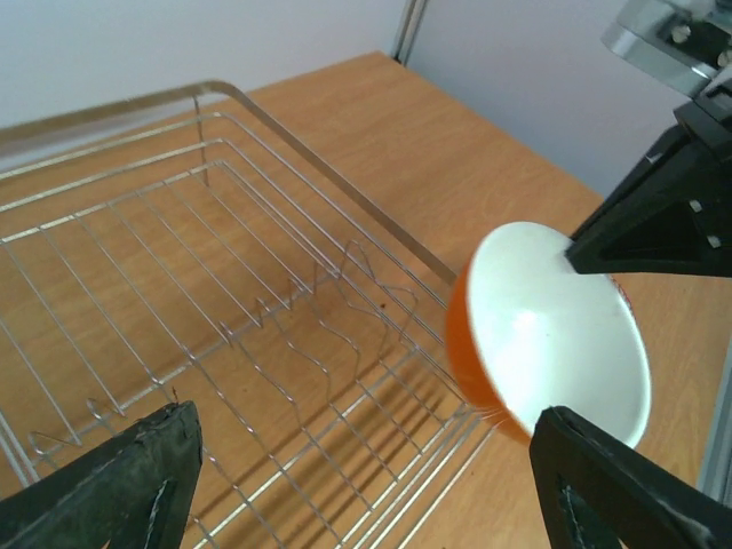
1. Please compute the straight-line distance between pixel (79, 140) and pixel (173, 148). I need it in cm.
9.8
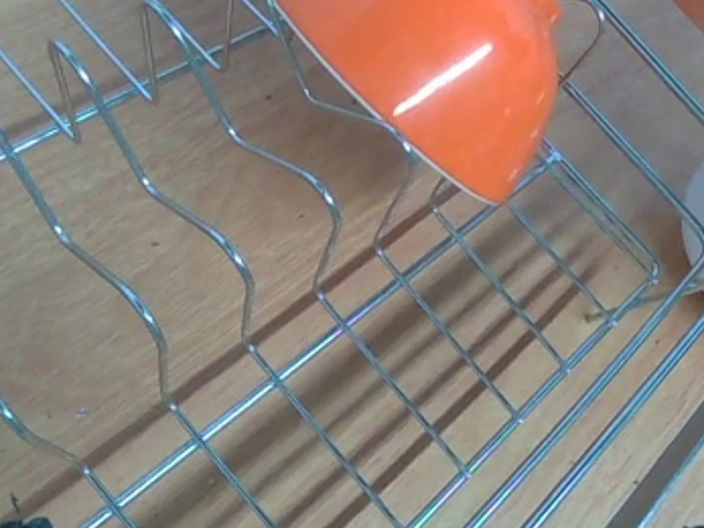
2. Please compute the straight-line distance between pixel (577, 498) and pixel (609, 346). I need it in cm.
6.8
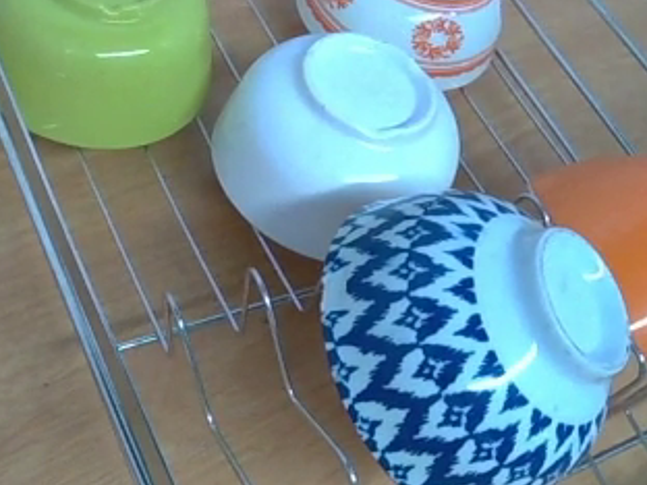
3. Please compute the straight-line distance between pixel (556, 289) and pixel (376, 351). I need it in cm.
5.7
